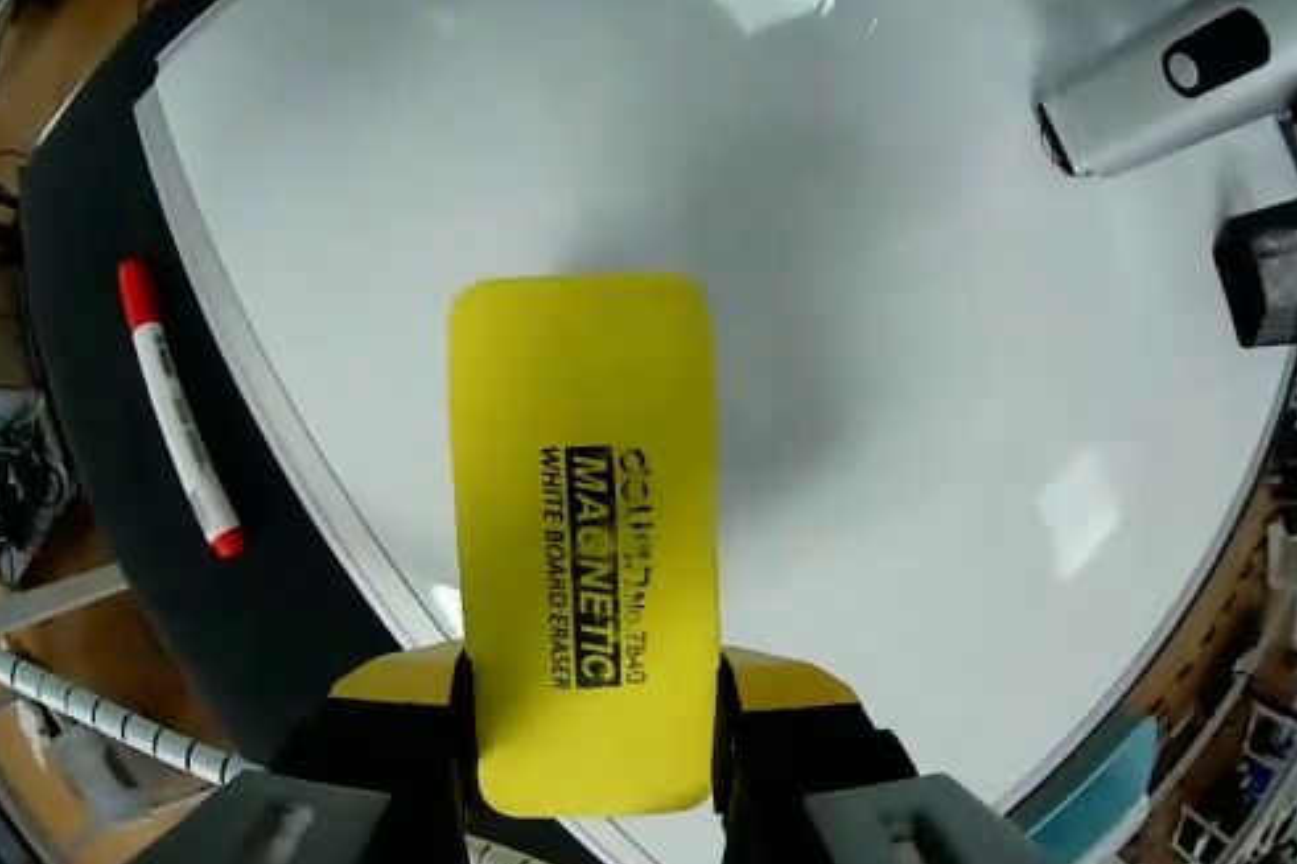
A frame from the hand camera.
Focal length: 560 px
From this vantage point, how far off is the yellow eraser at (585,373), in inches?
about 4 inches
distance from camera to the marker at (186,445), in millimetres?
about 181 millimetres
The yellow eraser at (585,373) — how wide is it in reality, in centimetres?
about 4 centimetres
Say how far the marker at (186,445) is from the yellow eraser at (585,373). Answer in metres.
about 0.19 metres
